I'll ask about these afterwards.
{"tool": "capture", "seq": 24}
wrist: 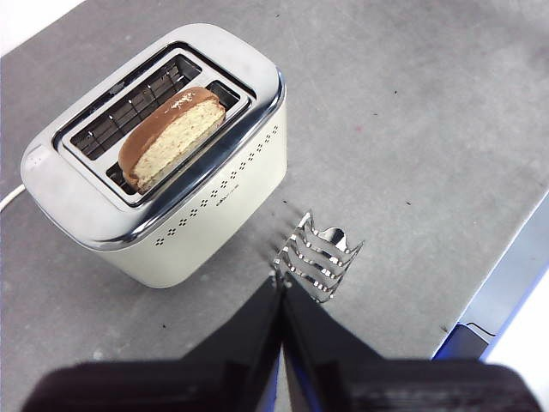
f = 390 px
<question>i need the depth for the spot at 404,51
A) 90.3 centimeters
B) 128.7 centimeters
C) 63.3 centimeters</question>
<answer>C</answer>
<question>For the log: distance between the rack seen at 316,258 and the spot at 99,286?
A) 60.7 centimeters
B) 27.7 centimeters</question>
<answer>B</answer>
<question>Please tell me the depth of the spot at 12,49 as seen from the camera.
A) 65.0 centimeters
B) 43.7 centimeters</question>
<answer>A</answer>
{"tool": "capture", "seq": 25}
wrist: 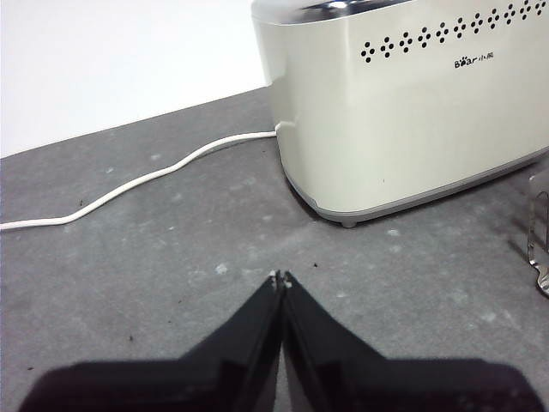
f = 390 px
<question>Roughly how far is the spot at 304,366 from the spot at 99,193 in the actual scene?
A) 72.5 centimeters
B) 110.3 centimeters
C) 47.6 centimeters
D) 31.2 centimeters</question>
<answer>C</answer>
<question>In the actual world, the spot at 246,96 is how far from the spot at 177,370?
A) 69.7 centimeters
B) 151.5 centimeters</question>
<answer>A</answer>
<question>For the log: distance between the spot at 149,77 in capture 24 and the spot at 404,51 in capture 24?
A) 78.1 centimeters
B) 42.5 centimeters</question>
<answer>B</answer>
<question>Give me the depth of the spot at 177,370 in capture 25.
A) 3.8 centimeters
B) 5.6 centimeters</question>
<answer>B</answer>
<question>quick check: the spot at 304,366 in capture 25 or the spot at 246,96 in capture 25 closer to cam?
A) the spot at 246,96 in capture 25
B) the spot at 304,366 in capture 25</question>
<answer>B</answer>
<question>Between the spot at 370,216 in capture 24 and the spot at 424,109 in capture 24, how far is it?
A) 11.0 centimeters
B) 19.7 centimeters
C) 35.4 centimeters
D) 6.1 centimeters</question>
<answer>B</answer>
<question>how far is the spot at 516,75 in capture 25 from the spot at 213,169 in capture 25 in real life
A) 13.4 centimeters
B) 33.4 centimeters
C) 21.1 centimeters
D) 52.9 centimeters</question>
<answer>B</answer>
